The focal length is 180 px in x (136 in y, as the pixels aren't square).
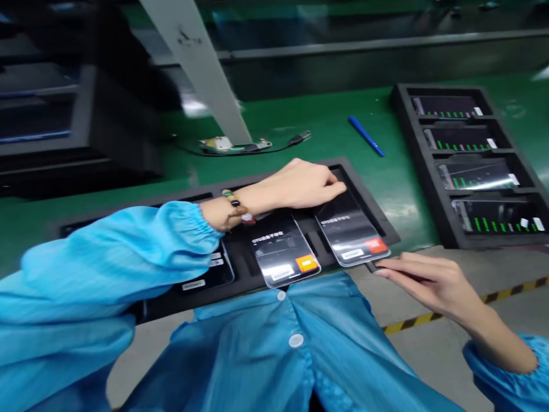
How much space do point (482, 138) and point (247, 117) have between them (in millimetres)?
517

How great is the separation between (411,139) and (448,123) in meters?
0.12

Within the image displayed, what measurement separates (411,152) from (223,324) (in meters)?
0.54

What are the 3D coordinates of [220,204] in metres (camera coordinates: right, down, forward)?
(-0.053, -0.002, 0.204)

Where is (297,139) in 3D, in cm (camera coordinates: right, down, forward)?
(4.9, -18.0, 37.3)

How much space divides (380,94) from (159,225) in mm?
571

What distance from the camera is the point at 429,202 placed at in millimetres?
299

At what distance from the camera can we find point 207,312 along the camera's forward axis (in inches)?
16.92

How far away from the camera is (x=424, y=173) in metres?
0.31

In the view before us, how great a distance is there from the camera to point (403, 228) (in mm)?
295

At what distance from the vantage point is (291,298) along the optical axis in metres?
0.34

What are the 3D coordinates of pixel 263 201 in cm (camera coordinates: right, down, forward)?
(-1.0, -0.7, 20.9)

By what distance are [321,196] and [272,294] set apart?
0.957ft

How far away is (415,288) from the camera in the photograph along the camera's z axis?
0.20 meters

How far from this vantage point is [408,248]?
0.28 metres

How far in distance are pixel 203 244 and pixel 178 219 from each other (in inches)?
1.55

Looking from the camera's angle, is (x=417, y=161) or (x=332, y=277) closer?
(x=417, y=161)

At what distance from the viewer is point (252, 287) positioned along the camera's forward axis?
0.27 metres

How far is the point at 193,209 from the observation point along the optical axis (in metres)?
0.20
